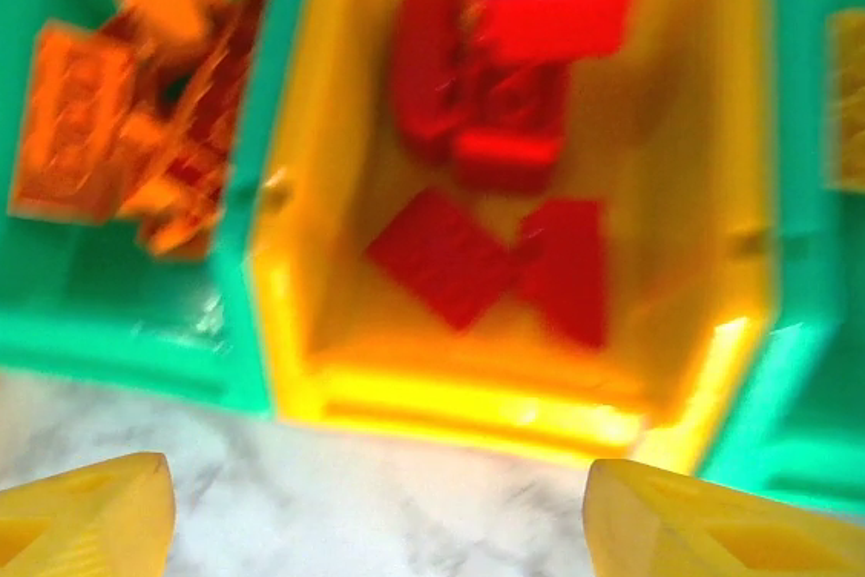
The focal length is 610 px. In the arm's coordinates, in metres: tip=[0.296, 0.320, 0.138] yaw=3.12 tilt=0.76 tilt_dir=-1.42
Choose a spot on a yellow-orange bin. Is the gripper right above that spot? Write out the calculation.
Yellow-orange bin: at (468, 398)
Spot straight below the gripper: (435, 469)
Offset right in the picture ~ 0.013 m
Offset up in the picture ~ 0.020 m
Picture right, in the arm's axes = (cos(yaw), sin(yaw)) = (cos(3.12), sin(3.12)) = (-1.000, 0.022)
Picture up, in the arm's axes = (-sin(yaw), cos(yaw)) = (-0.022, -1.000)
Move = offset right * picture right + offset up * picture up = 0.013 * (-1.000, 0.022) + 0.020 * (-0.022, -1.000) = (-0.013, -0.020) m
Goal = tip + move = (0.296, 0.320) + (-0.013, -0.020) = (0.283, 0.300) m
Distance to move = sqrt((-0.013)**2 + (-0.020)**2) = 0.024 m
Lined up (within 0.02 m)? 0.024 >= 0.02, so no
